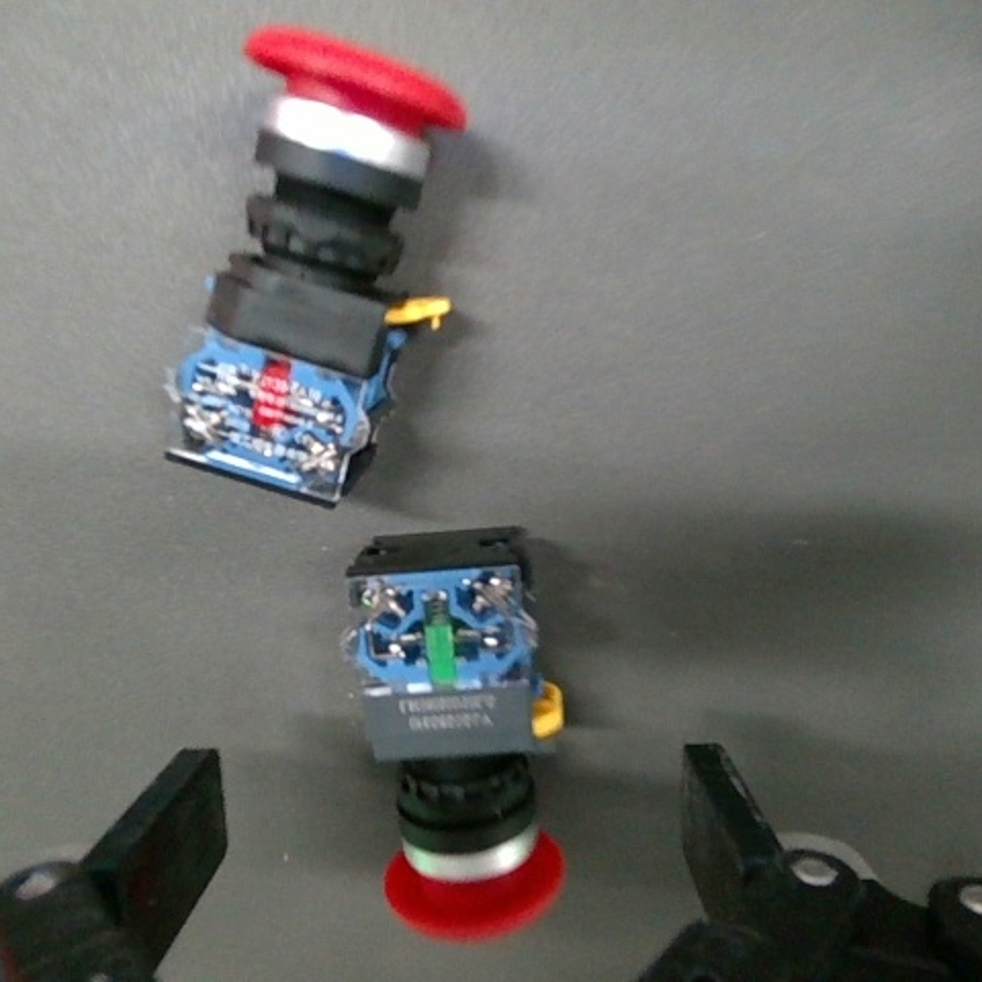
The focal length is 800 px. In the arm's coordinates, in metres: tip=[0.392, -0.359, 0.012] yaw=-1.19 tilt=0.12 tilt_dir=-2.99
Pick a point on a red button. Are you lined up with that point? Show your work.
Red button: at (453, 760)
Going straight down, the gripper lands at: (455, 799)
Error right in the image ≈ 0.001 m
Error up in the image ≈ 0.013 m
Image right, in the arm's axes = (cos(yaw), sin(yaw)) = (cos(-1.19), sin(-1.19)) = (0.372, -0.928)
Image up, in the arm's axes = (-sin(yaw), cos(yaw)) = (0.928, 0.372)
Move = error right · image right + error up · image up = 0.001 · (0.372, -0.928) + 0.013 · (0.928, 0.372) = (0.012, 0.004) m
New position = tip + move = (0.392, -0.359) + (0.012, 0.004) = (0.404, -0.355) m
Distance to move = √(0.012² + 0.004²) = 0.013 m
Lined up (within 0.02 m)? 0.013 < 0.02, so yes
